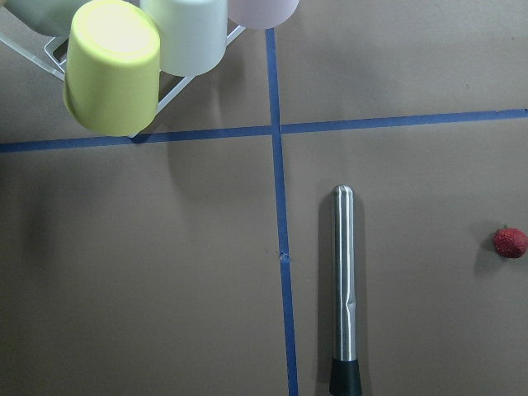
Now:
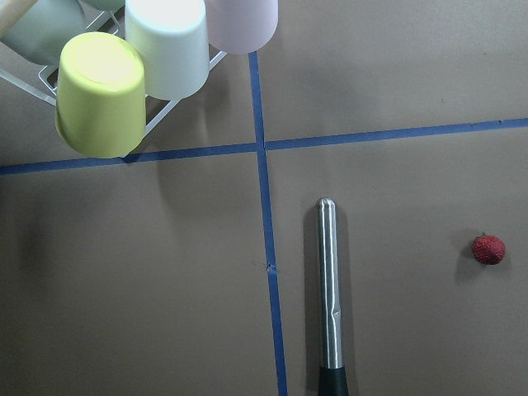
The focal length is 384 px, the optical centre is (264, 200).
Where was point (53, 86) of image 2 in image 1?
[59, 60]
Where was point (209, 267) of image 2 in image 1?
[220, 254]
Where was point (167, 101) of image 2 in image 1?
[181, 78]
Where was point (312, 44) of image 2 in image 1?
[332, 23]
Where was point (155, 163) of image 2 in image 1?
[165, 145]
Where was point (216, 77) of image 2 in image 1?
[230, 55]
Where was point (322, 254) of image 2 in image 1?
[338, 243]
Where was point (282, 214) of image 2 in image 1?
[297, 201]
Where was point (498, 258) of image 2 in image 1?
[521, 252]
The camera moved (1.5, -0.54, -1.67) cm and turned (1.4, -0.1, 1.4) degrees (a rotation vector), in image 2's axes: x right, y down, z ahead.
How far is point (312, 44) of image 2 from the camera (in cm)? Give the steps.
Match in image 1: (332, 23)
Lens distortion: small
Corrected for the turn = (332, 23) rotated by (-1.4, 0.1, -1.4) degrees = (328, 33)
Shift in x = 328 − 312 = 16 px
Pixels from centre = 328 − 264 = 64 px
Depth = (focal length × move right − pixels from centre × move ahead) / shift = (384 × 1.5 − 64 × (-1.67)) / 16 = (576 − (-106.88)) / 16 = 682.88 / 16 = 42.7 cm
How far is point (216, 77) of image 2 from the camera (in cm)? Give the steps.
Match in image 1: (230, 55)
Lens distortion: small
Corrected for the turn = (230, 55) rotated by (-1.4, 0.1, -1.4) degrees = (228, 67)
Shift in x = 228 − 216 = 12 px
Pixels from centre = 228 − 264 = -36 px
Depth = (focal length × move right − pixels from centre × move ahead) / shift = (384 × 1.5 − (-36) × (-1.67)) / 12 = (576 − 60.12) / 12 = 515.88 / 12 = 43.0 cm
